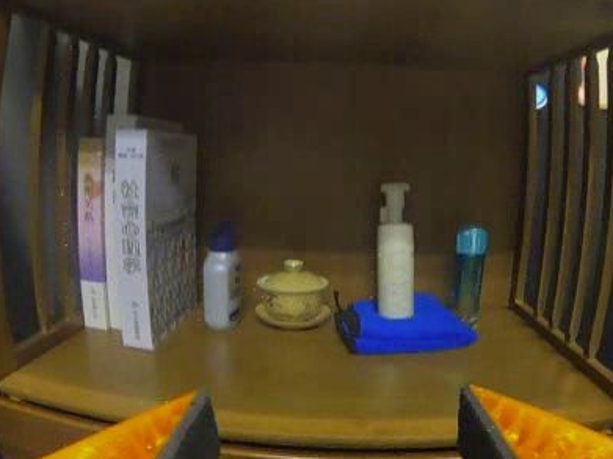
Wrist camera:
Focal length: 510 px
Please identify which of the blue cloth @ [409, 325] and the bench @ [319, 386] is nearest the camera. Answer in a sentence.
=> Weighing the blue cloth @ [409, 325] against the bench @ [319, 386] for camera distance, the nearer is the bench.
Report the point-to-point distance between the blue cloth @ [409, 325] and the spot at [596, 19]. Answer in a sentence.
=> The blue cloth @ [409, 325] and the spot at [596, 19] sit about 0.399 m from each other.
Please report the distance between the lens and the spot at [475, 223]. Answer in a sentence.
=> The picture puts the spot at [475, 223] at a depth of 0.662 m.
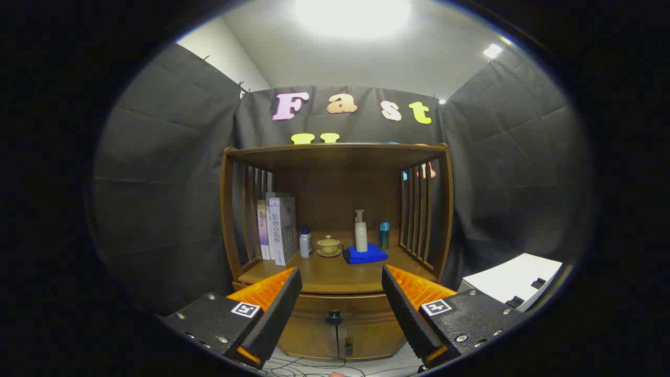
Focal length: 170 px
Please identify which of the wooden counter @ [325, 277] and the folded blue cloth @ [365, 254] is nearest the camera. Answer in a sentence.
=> Weighing the wooden counter @ [325, 277] against the folded blue cloth @ [365, 254] for camera distance, the nearer is the wooden counter.
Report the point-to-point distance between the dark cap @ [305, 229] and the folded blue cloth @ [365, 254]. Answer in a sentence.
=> The dark cap @ [305, 229] and the folded blue cloth @ [365, 254] sit about 0.227 m from each other.
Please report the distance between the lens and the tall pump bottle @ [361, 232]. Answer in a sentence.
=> The picture puts the tall pump bottle @ [361, 232] at a depth of 0.606 m.
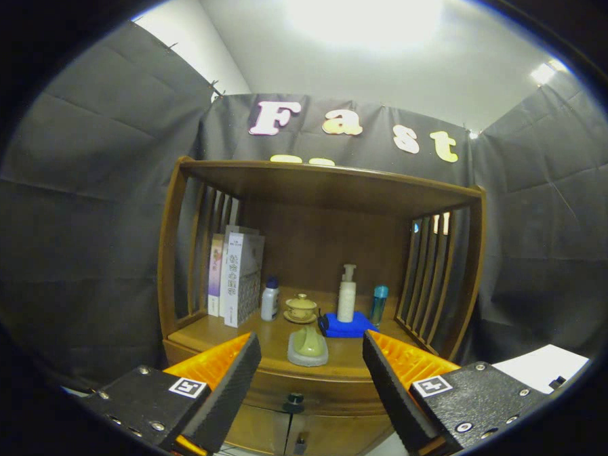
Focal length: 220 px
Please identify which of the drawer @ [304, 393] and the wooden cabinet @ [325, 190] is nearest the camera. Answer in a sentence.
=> Weighing the drawer @ [304, 393] against the wooden cabinet @ [325, 190] for camera distance, the nearer is the drawer.
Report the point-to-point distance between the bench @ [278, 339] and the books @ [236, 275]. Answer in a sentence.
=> The bench @ [278, 339] and the books @ [236, 275] sit about 0.184 m from each other.
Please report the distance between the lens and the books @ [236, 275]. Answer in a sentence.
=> The picture puts the books @ [236, 275] at a depth of 0.449 m.
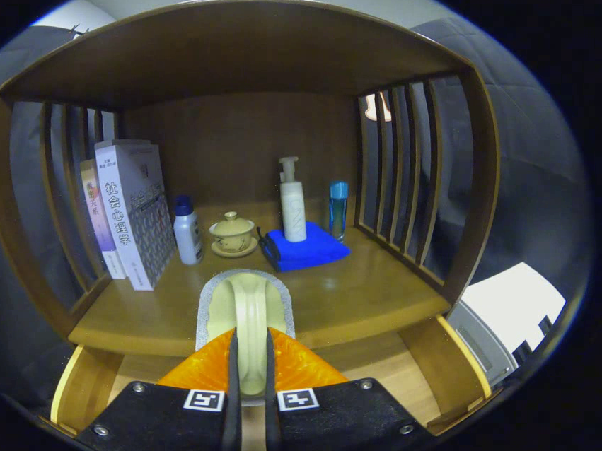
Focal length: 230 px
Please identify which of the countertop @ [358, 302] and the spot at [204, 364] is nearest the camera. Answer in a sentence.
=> Weighing the countertop @ [358, 302] against the spot at [204, 364] for camera distance, the nearer is the spot at [204, 364].
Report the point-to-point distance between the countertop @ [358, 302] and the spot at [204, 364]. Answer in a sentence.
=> The countertop @ [358, 302] and the spot at [204, 364] sit about 0.247 m from each other.
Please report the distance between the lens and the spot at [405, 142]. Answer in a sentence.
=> The picture puts the spot at [405, 142] at a depth of 0.364 m.
